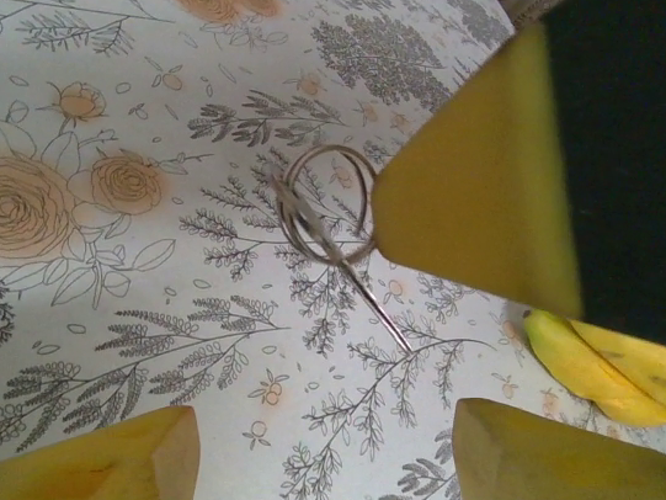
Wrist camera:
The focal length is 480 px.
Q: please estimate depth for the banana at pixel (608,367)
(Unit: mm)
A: 285 millimetres from the camera.
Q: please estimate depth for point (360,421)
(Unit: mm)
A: 201 millimetres from the camera.
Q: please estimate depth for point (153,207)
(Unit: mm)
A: 186 millimetres from the camera.
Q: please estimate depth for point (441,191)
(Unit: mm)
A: 68 millimetres from the camera.
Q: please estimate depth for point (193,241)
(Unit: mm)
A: 191 millimetres from the camera.
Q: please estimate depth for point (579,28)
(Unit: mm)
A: 53 millimetres from the camera.
